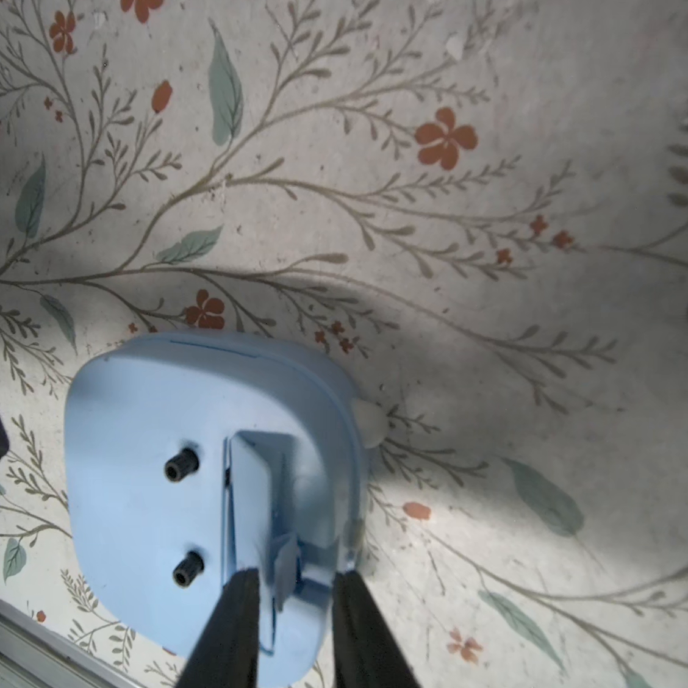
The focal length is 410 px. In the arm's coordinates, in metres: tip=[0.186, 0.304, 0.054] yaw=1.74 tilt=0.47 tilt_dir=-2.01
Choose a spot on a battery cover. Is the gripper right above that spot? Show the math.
Battery cover: at (252, 501)
Where the gripper would land: (318, 562)
Offset right in the picture ≈ -0.016 m
Offset up in the picture ≈ 0.015 m
Picture right, in the arm's axes = (cos(yaw), sin(yaw)) = (cos(1.74), sin(1.74)) = (-0.168, 0.986)
Picture up, in the arm's axes = (-sin(yaw), cos(yaw)) = (-0.986, -0.168)
Move = offset right × picture right + offset up × picture up = -0.016 × (-0.168, 0.986) + 0.015 × (-0.986, -0.168) = (-0.012, -0.018) m
Target = tip + move = (0.186, 0.304) + (-0.012, -0.018) = (0.174, 0.286) m
Distance to move = √((-0.012)² + (-0.018)²) = 0.022 m
Lined up (within 0.02 m)? 0.022 ≥ 0.02, so no
